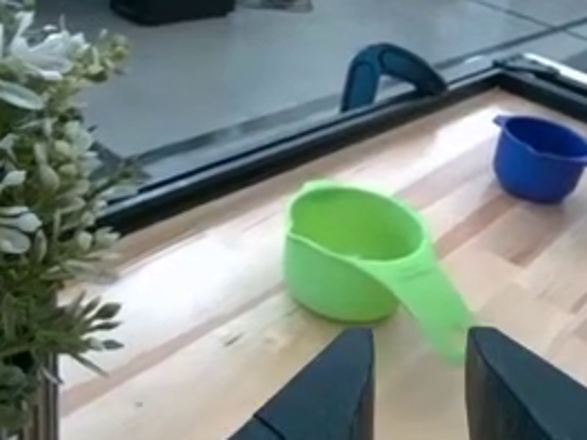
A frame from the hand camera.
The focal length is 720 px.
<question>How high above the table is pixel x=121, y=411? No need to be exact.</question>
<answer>approximately 0 mm</answer>
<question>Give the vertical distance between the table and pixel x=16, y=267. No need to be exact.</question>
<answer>approximately 167 mm</answer>
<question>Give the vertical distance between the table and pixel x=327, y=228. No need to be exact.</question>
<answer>approximately 34 mm</answer>
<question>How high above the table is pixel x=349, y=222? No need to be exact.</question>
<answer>approximately 35 mm</answer>
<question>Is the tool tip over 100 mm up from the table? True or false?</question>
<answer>true</answer>
